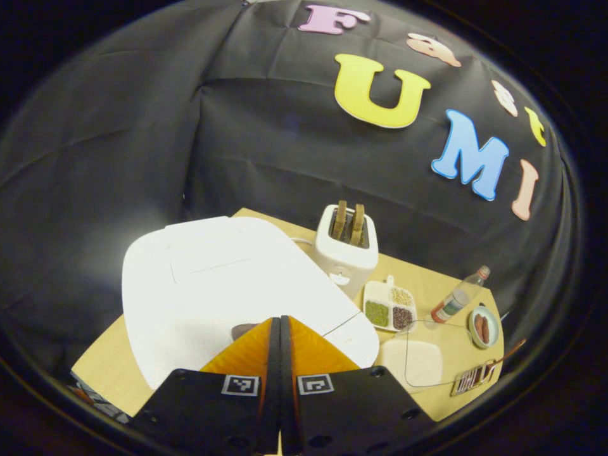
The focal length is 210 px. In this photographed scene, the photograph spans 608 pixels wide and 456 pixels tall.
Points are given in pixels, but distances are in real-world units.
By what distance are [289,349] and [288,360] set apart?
11 millimetres

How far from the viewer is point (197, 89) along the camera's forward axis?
0.545 m

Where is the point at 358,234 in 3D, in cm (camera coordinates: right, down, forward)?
(12.3, 1.7, 44.4)

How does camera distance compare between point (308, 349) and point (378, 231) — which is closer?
point (308, 349)

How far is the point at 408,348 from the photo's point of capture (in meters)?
0.364

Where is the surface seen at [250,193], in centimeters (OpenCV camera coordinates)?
(-22.0, -16.5, 80.7)

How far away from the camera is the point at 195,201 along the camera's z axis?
85.4 centimetres

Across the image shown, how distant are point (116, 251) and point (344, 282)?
80.0 cm

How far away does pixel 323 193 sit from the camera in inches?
30.41

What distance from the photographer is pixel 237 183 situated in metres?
0.788

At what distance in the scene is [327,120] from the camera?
0.625 meters

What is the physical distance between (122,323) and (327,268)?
0.456 metres

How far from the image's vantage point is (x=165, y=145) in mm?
566

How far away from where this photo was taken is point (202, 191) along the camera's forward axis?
2.693 feet

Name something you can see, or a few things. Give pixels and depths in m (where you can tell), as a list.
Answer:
- toaster (347, 249): 0.403 m
- rice box (421, 362)
- white rice cooker (226, 285)
- dark button (241, 330)

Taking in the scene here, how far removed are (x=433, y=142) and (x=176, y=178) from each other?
1031mm

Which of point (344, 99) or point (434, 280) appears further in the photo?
point (434, 280)

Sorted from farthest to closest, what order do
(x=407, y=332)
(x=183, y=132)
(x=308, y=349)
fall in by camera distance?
(x=183, y=132)
(x=407, y=332)
(x=308, y=349)
